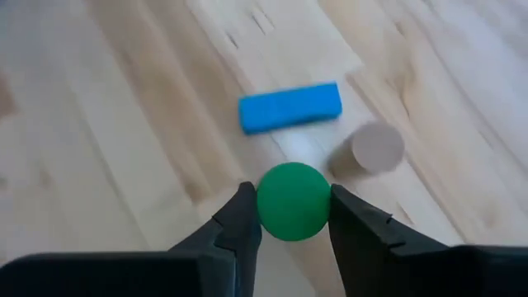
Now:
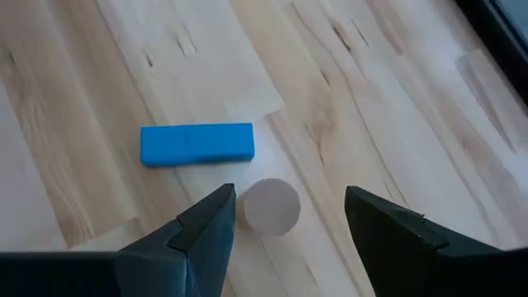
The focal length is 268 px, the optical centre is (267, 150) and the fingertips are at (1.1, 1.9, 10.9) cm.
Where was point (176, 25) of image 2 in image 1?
[252, 6]
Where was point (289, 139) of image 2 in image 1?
[370, 93]
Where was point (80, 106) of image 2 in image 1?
[184, 89]
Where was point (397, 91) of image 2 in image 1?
[481, 30]
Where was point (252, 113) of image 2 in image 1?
[332, 74]
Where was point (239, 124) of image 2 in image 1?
[324, 86]
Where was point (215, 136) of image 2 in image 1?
[304, 98]
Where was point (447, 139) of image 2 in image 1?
out of view
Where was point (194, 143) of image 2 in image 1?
[287, 108]
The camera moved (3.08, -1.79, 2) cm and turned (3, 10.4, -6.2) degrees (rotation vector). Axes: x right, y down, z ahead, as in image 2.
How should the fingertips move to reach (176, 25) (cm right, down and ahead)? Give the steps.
Same point in image 1: (252, 6)
Lens distortion: small
With the camera's turn undone = (252, 6) rotated by (-3, -10.4, 6.2) degrees = (218, 17)
Disparity in x = 218 - 176 = 42 px
Pixels from centre = 218 - 267 = -49 px
Depth = (focal length * move right - pixels from centre * move ahead) / disparity = (268 * 3.08 - (-49) * 2) / 42 = (825.44 - (-98)) / 42 = 923.44 / 42 = 22.0 cm
Right of the camera = (x - centre x) * depth / focal length = (176 - 267) * 22.0 / 268 = -7.5 cm
Down from the camera = (y - centre y) * depth / focal length = (25 - 150) * 22.0 / 268 = -10.3 cm
Offset = (right, down, depth) - fingertips = (-7.5, -10.3, 22.0) - (1.1, 1.9, 10.9) = (-8.6, -12.2, 11.1) cm
If I closed now, would that point be between the fingertips? no
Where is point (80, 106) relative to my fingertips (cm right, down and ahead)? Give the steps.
Same point in image 1: (184, 89)
Lens distortion: small
With the camera's turn undone = (184, 89) rotated by (-3, -10.4, 6.2) degrees = (135, 88)
Disparity in x = 135 - 80 = 55 px
Pixels from centre = 135 - 267 = -132 px
Depth = (focal length * move right - pixels from centre * move ahead) / disparity = (268 * 3.08 - (-132) * 2) / 55 = (825.44 - (-264)) / 55 = 1089.44 / 55 = 19.8 cm
Right of the camera: about -14.0 cm
Down from the camera: about -3.2 cm
Offset = (right, down, depth) - fingertips = (-14.0, -3.2, 19.8) - (1.1, 1.9, 10.9) = (-15.1, -5.1, 8.9) cm
If I closed now, would that point be between the fingertips? no
